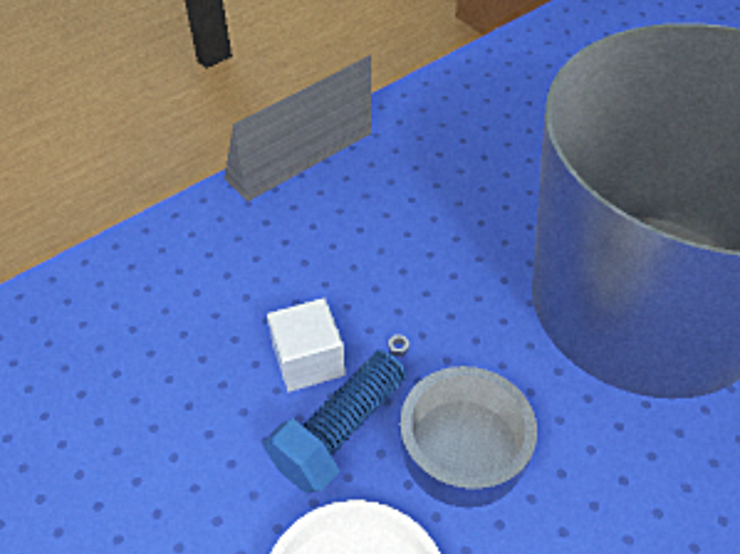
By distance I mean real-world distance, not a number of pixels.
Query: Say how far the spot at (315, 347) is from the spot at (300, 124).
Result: 150mm
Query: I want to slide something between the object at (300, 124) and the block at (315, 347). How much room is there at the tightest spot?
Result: 104mm
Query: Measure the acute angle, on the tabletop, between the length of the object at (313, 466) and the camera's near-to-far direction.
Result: 41°
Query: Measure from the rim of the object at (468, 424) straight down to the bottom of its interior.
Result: 21mm
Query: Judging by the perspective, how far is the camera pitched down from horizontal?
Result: 51°
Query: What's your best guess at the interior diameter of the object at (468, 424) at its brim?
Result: 50mm
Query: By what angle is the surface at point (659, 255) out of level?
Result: 85°
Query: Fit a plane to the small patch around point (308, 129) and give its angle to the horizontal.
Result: 90°
